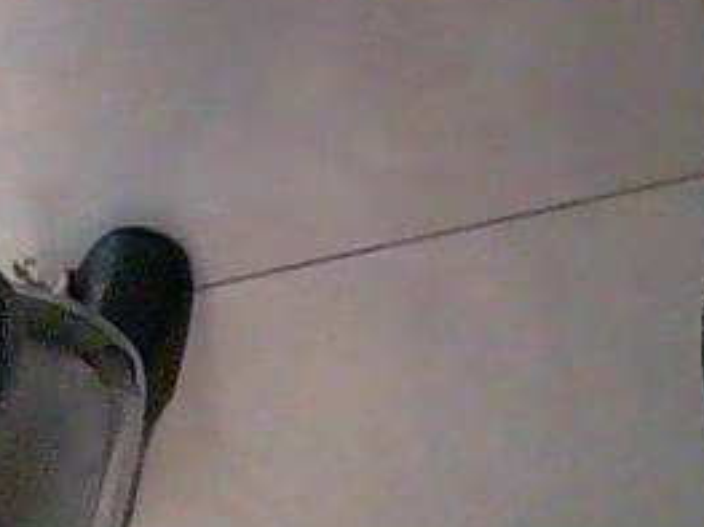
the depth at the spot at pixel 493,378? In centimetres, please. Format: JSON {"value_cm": 64.5}
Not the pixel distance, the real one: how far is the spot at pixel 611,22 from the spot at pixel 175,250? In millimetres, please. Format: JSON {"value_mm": 287}
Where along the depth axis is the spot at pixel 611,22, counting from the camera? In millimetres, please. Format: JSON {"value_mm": 636}
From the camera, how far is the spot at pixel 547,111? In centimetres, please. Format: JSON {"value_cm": 63.6}
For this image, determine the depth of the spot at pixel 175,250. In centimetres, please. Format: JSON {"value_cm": 61.1}
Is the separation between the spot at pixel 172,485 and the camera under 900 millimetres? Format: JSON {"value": true}
